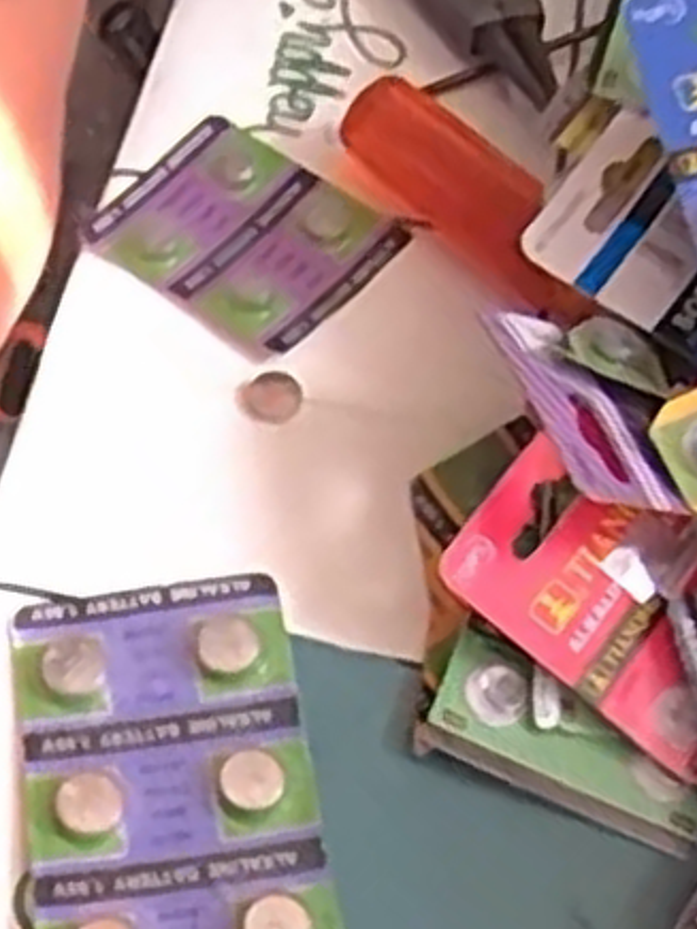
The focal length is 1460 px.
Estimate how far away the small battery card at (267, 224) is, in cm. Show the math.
Opposite edges: (148, 170), (346, 306)
True size: about 5.4 cm
Size in pixels = sqrt((346 - 148)^2 + (306 - 170)^2) = 240 px
Distance from the camera = focal length * true size / size in pixels = 1460 * 5.4 / 240 = 32.9 cm
